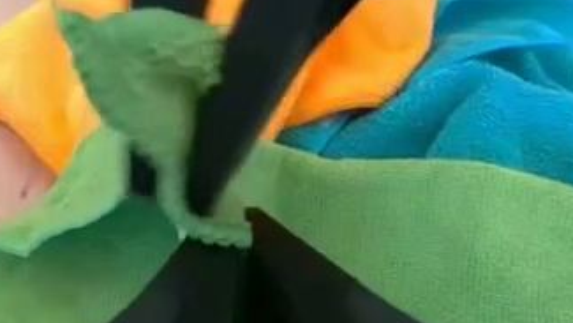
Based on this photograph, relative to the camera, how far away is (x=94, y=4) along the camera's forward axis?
0.326 metres

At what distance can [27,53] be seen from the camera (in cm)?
27.8

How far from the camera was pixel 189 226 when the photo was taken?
88mm

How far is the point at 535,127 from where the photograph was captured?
0.257 meters

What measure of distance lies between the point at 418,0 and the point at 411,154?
8.4 centimetres

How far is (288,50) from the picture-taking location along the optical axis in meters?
0.088

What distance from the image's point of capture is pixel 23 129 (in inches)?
10.90

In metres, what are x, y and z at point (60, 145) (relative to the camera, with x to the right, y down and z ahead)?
(-0.113, -0.008, 0.275)

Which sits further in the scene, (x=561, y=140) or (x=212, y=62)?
(x=561, y=140)

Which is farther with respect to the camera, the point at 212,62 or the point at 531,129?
the point at 531,129

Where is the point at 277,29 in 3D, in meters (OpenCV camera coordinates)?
(-0.002, -0.020, 0.088)

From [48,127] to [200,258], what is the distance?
0.223 m

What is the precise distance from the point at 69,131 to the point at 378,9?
0.544 feet

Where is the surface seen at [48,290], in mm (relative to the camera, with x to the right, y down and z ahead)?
(-102, 56, 235)

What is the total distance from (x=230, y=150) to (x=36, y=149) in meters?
0.230

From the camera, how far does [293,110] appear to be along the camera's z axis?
0.918 ft

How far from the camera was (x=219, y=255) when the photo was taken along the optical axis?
0.084 metres

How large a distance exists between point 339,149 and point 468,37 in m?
0.084

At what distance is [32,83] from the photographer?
0.274 meters

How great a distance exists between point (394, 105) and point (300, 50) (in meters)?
0.189
